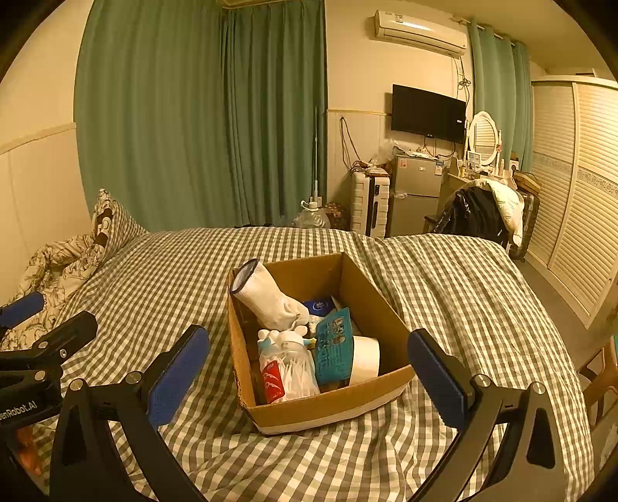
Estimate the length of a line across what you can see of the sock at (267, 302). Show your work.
Actual size ≈ 4.9 cm
Opposite edges: (255, 315), (280, 290)
Size in pixels = √((280 − 255)² + (315 − 290)²) = 35 px
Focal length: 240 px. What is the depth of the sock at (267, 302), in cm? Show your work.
Depth = focal length × actual size / size in pixels = 240 × 4.9 / 35 = 33.6 cm
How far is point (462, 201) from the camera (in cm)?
102.3
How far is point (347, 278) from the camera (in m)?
0.373
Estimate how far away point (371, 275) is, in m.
0.491
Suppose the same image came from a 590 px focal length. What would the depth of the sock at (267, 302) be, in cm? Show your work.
Depth = focal length × actual size / size in pixels = 590 × 4.9 / 35 = 82.6 cm
